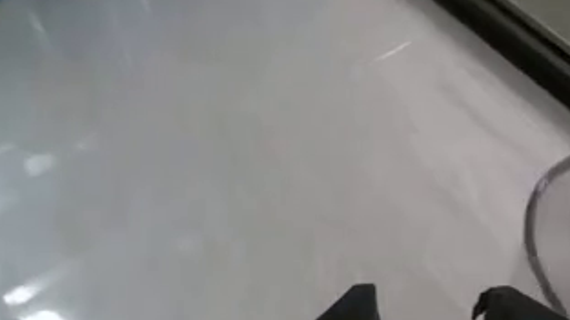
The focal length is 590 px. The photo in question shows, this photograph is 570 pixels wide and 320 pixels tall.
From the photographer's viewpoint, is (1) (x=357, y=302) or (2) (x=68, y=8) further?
(2) (x=68, y=8)

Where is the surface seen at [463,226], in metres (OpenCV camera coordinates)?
(0.080, 0.030, 0.257)

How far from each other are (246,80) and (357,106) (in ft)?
0.20

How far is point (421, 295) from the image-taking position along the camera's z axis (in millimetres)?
237

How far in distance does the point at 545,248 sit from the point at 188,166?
167 mm

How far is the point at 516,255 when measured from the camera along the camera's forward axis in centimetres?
24.6

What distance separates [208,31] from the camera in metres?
0.35

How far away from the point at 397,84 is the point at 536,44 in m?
0.08

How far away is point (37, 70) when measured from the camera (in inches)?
12.99

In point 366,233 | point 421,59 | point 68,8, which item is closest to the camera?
point 366,233

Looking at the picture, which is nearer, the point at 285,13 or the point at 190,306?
the point at 190,306

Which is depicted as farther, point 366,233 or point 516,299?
point 366,233

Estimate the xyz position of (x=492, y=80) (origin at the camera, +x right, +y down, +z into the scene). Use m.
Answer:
(0.113, -0.043, 0.313)

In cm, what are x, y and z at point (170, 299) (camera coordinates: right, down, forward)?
(-4.5, 5.6, 24.4)

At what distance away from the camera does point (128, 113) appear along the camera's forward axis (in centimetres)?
30.8

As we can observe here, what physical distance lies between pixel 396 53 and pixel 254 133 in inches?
3.74

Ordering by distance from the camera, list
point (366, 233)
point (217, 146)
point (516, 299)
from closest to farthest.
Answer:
point (516, 299) < point (366, 233) < point (217, 146)

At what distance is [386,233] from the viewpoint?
257mm

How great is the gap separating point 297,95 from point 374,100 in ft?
0.13

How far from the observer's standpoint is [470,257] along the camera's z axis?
24.7 centimetres

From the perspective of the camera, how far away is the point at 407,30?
0.34 m

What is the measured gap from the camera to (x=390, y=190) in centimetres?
27.1

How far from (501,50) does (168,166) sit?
18.9 cm
